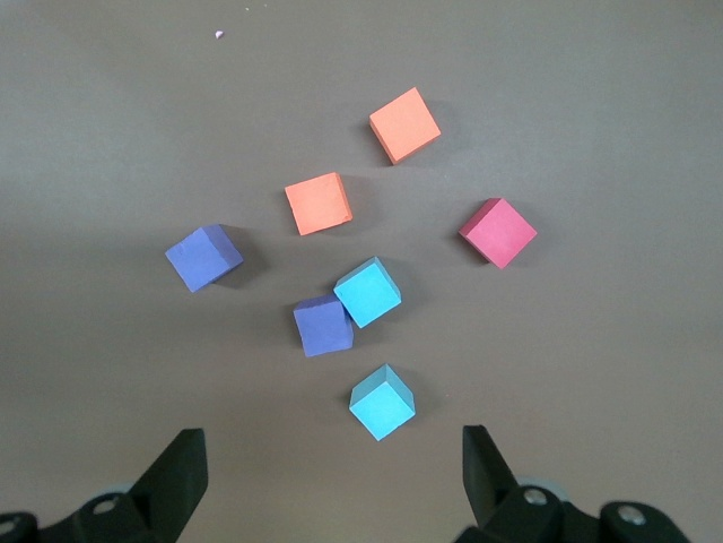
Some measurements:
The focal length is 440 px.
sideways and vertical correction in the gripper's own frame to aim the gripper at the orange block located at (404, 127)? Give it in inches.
2.4 inches to the right; 7.2 inches up
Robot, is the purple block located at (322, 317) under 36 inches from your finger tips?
Yep
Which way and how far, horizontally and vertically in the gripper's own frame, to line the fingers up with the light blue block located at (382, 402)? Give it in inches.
1.5 inches to the right; 5.7 inches down
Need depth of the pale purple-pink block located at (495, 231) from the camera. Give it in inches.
Around 19.8 inches
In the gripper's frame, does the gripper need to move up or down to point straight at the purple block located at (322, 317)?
Down
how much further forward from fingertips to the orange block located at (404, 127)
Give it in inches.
Around 13.6 inches
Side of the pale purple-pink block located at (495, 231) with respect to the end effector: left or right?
Right
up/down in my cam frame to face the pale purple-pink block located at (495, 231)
Up
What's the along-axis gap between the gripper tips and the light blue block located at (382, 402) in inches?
Around 14.6 inches
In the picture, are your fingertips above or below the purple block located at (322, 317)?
Below
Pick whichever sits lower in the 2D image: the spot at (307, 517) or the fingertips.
The spot at (307, 517)
